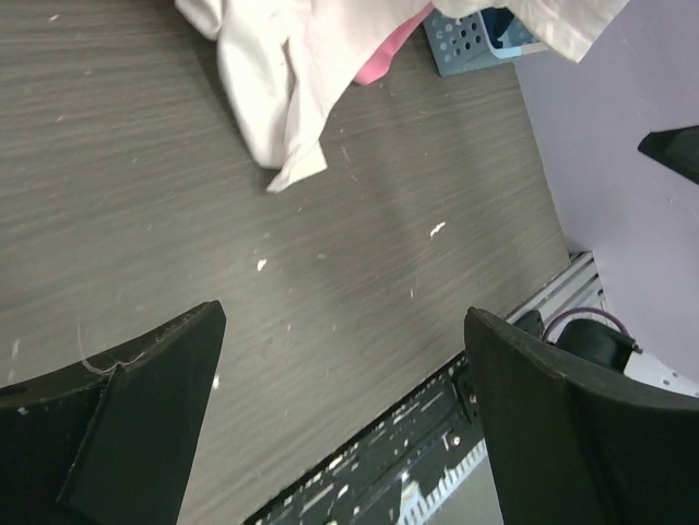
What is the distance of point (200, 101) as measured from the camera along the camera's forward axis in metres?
0.366

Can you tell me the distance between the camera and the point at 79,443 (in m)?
0.070

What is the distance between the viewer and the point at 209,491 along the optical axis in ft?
1.116

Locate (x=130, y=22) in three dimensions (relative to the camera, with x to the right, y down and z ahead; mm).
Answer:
(-175, -193, 338)

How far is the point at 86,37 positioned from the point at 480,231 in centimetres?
46.8

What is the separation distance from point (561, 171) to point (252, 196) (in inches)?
22.27

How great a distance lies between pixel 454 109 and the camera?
56.5 centimetres

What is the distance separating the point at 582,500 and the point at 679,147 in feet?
1.033

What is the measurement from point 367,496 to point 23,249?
0.367 meters

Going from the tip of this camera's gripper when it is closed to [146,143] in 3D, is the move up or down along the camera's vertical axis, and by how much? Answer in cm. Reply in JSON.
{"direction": "up", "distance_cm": 11.2}

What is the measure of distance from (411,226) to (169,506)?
0.421m

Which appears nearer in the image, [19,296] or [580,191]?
[19,296]

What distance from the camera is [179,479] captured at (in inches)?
4.45

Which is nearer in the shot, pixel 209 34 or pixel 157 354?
pixel 157 354

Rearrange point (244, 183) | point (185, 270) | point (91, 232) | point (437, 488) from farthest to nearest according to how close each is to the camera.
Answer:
point (437, 488)
point (244, 183)
point (185, 270)
point (91, 232)

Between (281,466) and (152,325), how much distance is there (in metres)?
0.168

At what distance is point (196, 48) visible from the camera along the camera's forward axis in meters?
0.368

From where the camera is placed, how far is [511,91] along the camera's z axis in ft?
2.127

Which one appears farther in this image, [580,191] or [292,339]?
[580,191]

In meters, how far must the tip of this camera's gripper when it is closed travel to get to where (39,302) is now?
0.251

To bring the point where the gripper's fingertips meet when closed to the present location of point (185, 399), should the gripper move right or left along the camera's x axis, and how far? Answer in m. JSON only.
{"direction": "left", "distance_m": 0.042}

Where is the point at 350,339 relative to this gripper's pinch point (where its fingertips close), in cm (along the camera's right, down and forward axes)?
(0.3, 5.9, 28.4)

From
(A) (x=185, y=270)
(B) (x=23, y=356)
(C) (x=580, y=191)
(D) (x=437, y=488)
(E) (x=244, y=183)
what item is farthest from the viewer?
(C) (x=580, y=191)

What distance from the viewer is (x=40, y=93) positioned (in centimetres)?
29.9

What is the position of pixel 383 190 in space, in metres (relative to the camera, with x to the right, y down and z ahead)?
(0.038, -0.081, 0.478)

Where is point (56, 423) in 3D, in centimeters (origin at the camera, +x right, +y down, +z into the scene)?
(-4.5, 2.5, 6.5)

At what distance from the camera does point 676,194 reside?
0.616m
